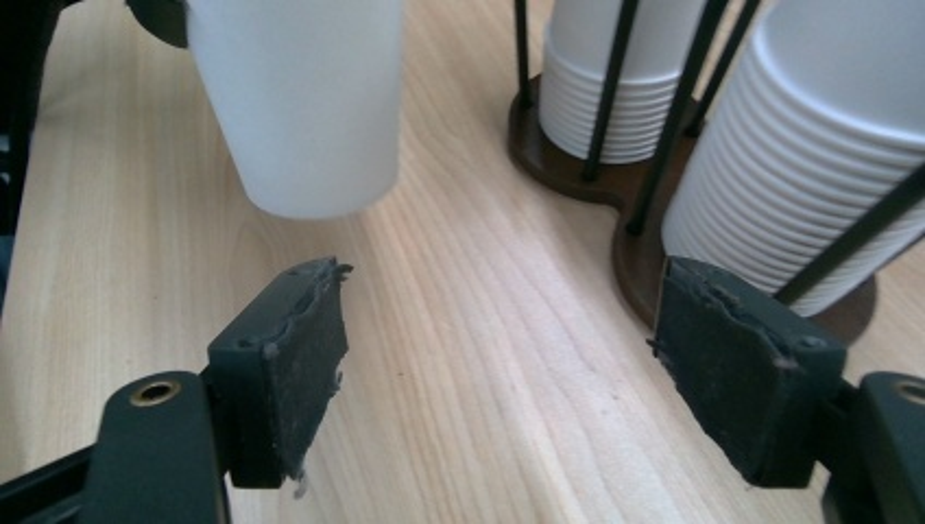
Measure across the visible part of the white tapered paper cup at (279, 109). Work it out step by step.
Real size ≈ 5.4 cm
Opposite edges: (214, 109), (398, 109)
Apparent size = 398 - 214 = 184 px
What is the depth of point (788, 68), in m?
0.13
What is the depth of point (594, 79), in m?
0.21
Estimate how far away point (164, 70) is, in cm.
34.4
